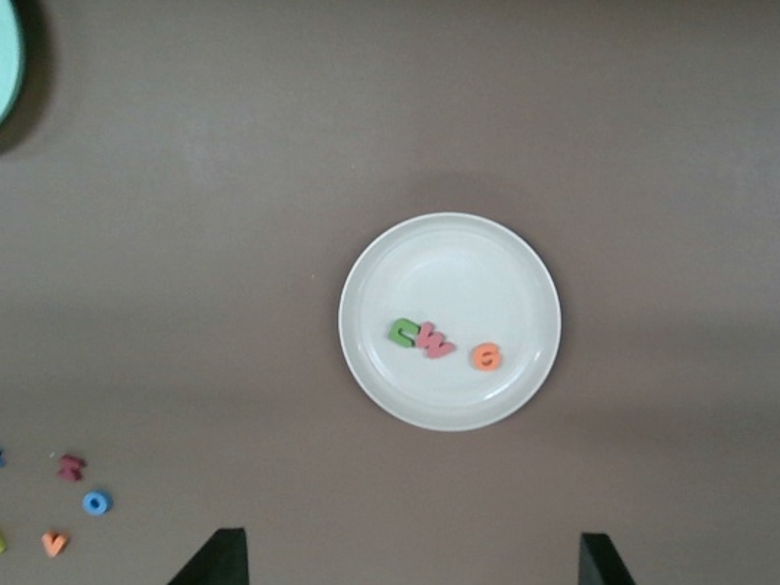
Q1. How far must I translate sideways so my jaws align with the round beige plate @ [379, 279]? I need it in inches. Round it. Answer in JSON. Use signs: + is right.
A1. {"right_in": -2}

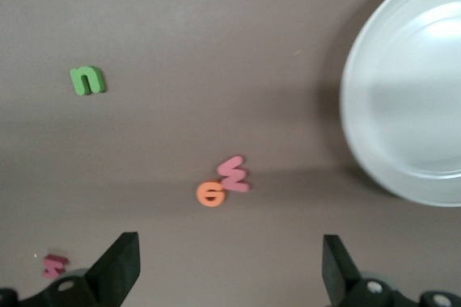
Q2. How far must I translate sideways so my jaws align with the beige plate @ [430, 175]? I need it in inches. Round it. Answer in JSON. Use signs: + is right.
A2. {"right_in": 7}

